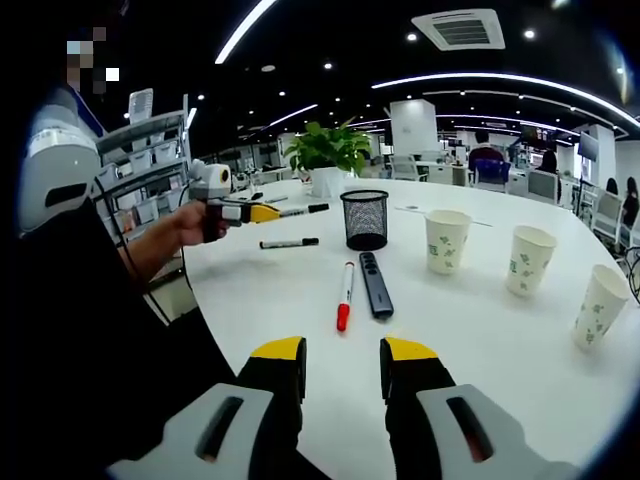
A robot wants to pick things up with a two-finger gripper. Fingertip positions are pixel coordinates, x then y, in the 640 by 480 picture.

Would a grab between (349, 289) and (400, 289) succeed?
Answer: No

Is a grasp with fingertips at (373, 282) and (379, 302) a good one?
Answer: No

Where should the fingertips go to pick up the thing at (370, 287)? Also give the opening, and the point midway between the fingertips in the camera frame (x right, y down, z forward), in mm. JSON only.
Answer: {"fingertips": [[357, 284], [388, 280]], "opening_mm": 45, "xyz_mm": [52, 54, 288]}

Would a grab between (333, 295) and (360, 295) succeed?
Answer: Yes

